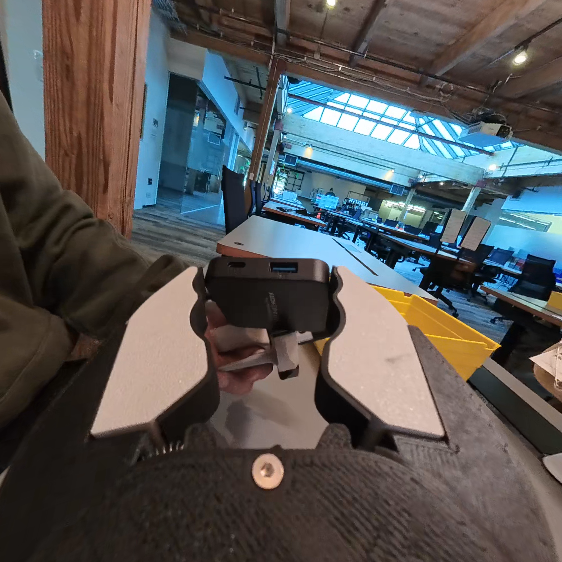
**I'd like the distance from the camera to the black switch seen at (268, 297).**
Roughly 0.13 metres

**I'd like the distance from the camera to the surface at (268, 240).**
Roughly 1.12 metres

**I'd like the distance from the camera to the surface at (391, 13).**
Roughly 3.66 metres

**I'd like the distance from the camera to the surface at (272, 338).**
Roughly 0.17 metres

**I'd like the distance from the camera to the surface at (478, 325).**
Roughly 3.61 metres

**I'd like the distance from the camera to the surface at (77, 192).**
Roughly 0.73 metres

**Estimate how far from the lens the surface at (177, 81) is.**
Roughly 4.90 metres

